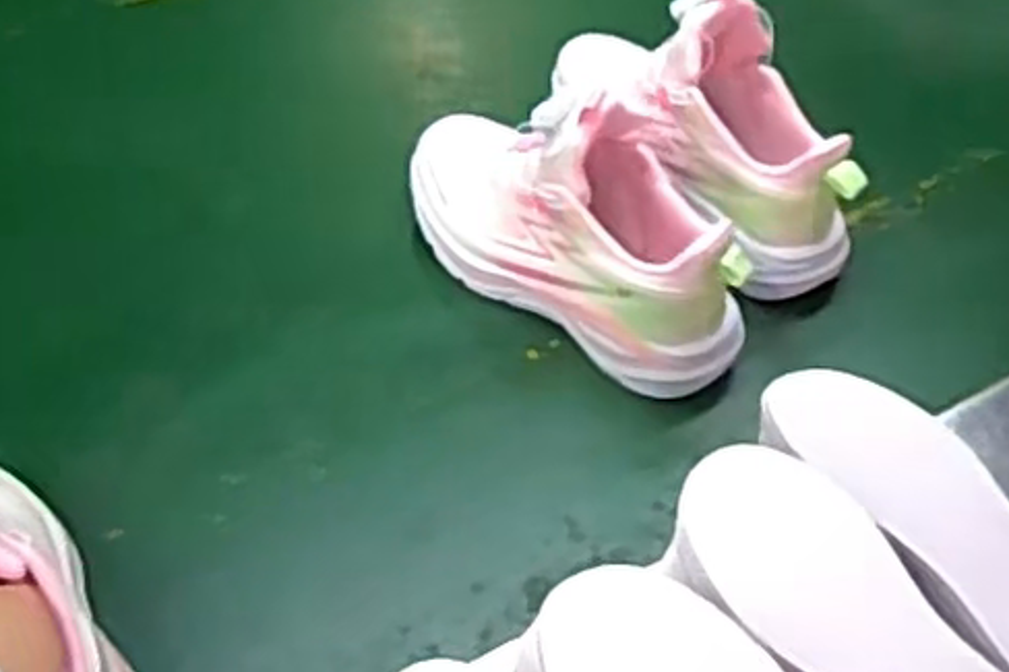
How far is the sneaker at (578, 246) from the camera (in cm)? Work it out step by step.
Opposite edges: (422, 132), (745, 338)
Physical size parallel to the image plane ≈ 22.7 cm
Apparent size = √((745 - 422)² + (338 - 132)²) = 383 px
Focal length ≈ 1290 px
Depth = focal length · physical size / apparent size = 1290 · 22.7 / 383 = 76.5 cm
